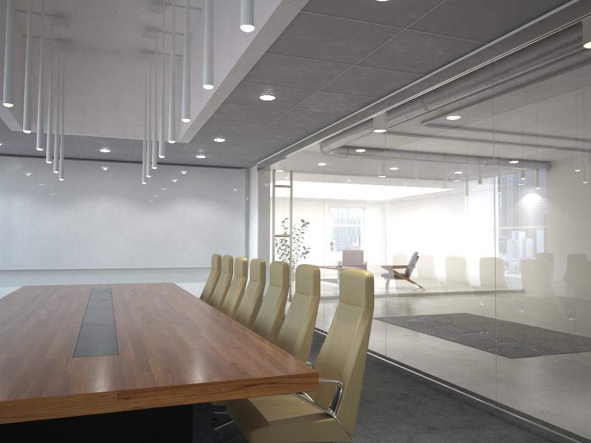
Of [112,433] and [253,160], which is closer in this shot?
[112,433]

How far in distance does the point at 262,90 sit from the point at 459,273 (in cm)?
325

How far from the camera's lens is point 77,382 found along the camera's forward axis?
2.57m

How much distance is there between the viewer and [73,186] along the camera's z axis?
1165cm

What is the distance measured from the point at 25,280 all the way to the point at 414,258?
9.23m

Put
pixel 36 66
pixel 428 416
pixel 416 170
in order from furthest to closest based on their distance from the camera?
pixel 36 66, pixel 416 170, pixel 428 416

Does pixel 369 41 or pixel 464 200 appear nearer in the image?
pixel 369 41

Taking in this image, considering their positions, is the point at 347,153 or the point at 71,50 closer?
the point at 347,153

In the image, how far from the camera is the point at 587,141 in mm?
3897

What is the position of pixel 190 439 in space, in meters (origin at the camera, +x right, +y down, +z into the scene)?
(-0.56, 1.16, 2.74)

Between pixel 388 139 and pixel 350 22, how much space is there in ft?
8.02

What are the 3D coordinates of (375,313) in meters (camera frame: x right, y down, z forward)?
(1.08, 1.24, 6.89)

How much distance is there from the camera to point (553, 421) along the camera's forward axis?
4143mm

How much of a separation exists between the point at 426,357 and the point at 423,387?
322 mm

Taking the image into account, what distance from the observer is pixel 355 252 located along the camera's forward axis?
24.5 feet

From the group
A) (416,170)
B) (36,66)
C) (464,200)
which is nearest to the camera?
(464,200)

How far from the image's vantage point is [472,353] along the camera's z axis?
506 centimetres

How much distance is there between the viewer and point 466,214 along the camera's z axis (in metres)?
5.19

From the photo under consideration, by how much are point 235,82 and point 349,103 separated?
172 cm

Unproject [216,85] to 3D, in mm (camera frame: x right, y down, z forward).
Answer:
(-975, -1683, 6337)

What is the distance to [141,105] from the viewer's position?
30.7ft

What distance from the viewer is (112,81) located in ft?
30.1

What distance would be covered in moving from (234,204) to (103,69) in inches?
190
